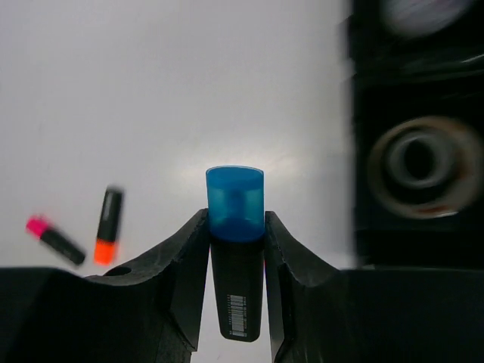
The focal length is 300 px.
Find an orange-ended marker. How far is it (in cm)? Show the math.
Pixel: (107, 243)
Edges: (103, 264), (115, 187)
Size in pixels = sqrt((115 - 103)^2 + (264 - 187)^2) = 78 px
Physical size ≈ 10.9 cm
Distance from the camera = focal length * physical size / size in pixels = 300 * 10.9 / 78 = 41.9 cm
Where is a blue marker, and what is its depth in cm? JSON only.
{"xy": [234, 187], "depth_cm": 12.6}
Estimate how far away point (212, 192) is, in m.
0.13
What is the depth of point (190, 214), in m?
0.37
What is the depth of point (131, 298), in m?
0.05
